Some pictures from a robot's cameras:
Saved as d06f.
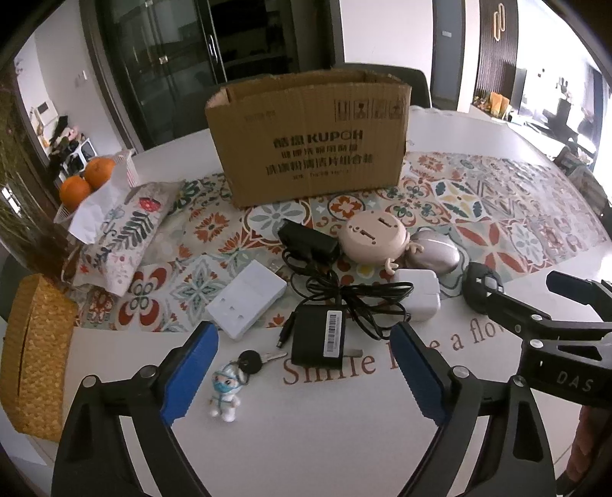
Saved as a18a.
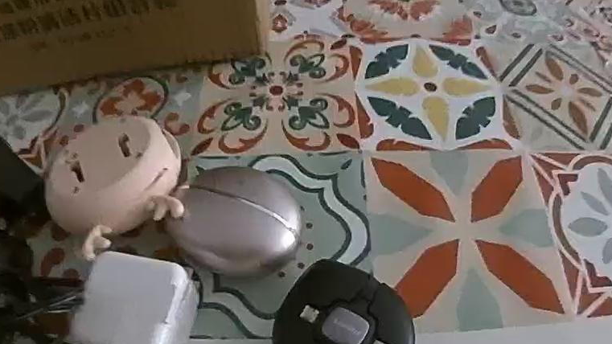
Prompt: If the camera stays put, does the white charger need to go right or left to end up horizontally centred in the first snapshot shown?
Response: left

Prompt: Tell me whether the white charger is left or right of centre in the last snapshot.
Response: left

